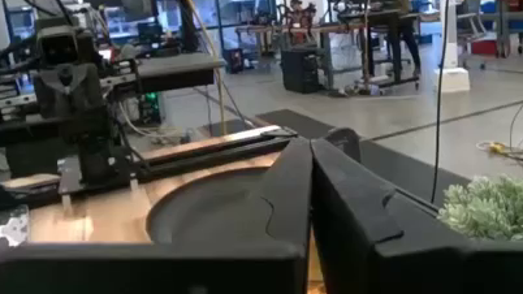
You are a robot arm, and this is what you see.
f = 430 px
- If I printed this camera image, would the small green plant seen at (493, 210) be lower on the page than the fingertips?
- Yes.
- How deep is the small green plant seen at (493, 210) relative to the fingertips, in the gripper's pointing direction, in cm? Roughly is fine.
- 13 cm.
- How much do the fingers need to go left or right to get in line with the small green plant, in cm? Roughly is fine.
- 13 cm right.
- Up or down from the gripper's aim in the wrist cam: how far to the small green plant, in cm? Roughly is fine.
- 12 cm down.
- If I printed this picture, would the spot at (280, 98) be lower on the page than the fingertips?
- No.
